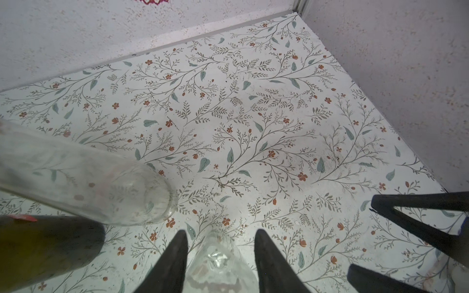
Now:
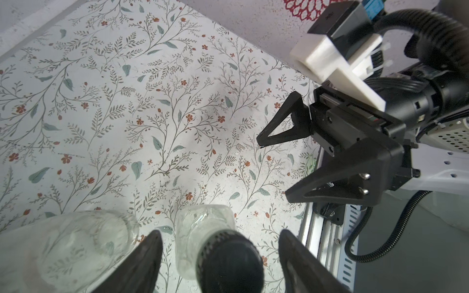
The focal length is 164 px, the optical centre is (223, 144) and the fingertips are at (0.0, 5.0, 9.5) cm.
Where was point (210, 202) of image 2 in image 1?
[240, 245]
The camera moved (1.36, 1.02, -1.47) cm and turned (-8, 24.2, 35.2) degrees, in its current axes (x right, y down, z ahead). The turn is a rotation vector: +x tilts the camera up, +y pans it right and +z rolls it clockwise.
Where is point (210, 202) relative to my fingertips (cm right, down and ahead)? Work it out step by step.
In image 1: (240, 245)
Lens distortion: small, but non-square pixels can throw off triangulation
Depth by eye ≈ 32.5 cm
Right of the camera ≈ -2.5 cm
Down from the camera ≈ 10.7 cm
From the fingertips = (right, down, depth) - fingertips = (-2.5, 10.7, 32.5) - (0.0, 5.0, 9.5) = (-2.5, 5.7, 23.0) cm
Between the fingers? no
